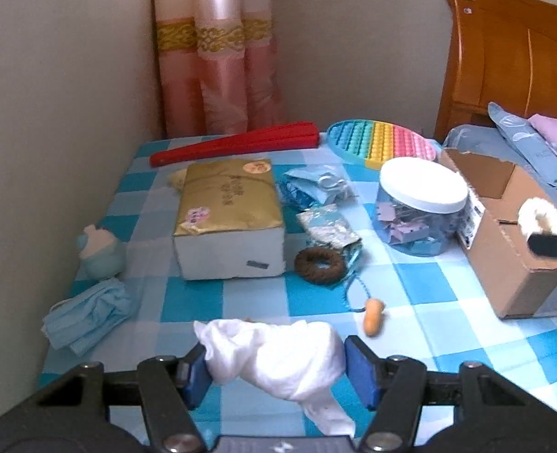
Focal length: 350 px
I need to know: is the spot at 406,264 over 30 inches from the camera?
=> No
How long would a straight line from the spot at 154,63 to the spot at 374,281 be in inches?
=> 24.3
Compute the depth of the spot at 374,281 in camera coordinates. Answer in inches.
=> 12.5
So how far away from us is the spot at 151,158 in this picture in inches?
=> 20.0
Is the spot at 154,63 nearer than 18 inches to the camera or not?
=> No
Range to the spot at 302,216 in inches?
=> 14.7
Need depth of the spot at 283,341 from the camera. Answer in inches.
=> 5.4
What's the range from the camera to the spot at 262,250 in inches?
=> 11.8
